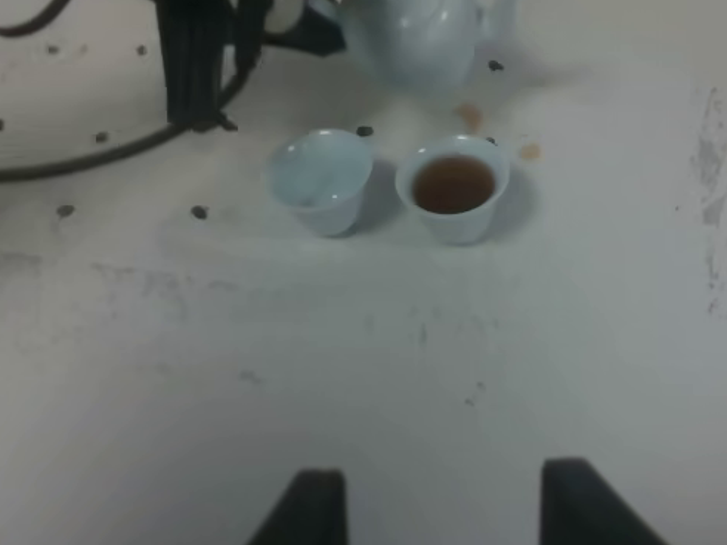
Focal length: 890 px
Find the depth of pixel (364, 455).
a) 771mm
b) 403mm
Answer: b)
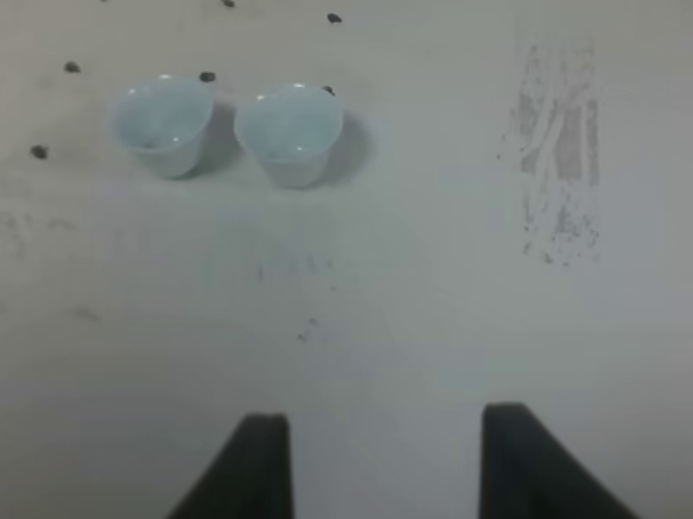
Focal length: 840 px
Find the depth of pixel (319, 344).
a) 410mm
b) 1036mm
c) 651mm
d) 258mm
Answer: a)
